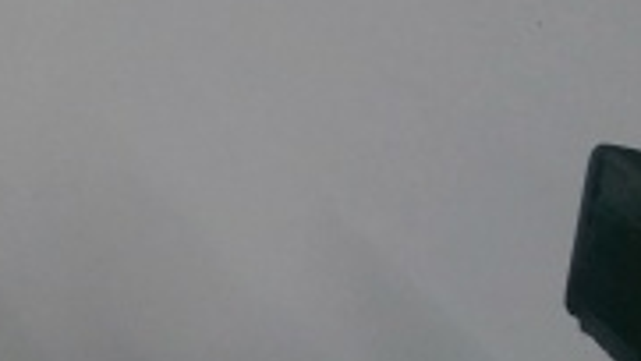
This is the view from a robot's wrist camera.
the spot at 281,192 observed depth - 172 millimeters
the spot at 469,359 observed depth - 161 millimeters
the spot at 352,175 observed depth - 183 millimeters
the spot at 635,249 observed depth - 92 millimeters
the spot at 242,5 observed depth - 212 millimeters
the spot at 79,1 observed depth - 190 millimeters
